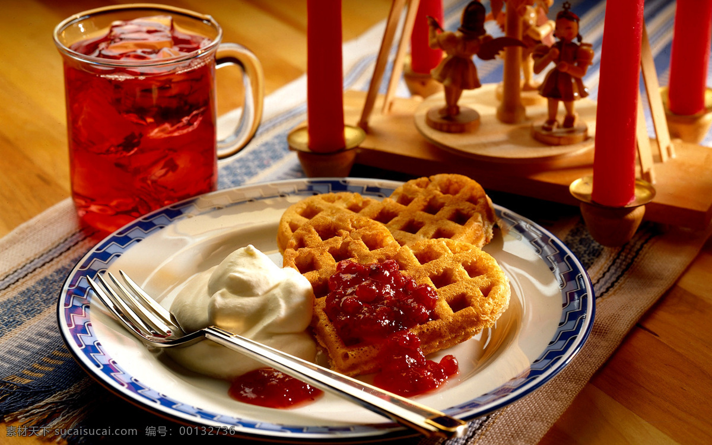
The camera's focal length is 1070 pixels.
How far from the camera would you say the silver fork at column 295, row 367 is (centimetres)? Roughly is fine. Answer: 43 cm
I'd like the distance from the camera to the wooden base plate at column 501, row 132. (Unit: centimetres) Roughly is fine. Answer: 61 cm
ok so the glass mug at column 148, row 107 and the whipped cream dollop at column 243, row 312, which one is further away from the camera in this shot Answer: the glass mug
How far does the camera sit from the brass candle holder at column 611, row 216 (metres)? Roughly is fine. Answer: 0.52 m
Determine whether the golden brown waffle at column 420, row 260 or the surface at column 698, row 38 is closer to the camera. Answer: the golden brown waffle at column 420, row 260
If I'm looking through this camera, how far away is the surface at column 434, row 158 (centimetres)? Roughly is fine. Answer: 61 cm
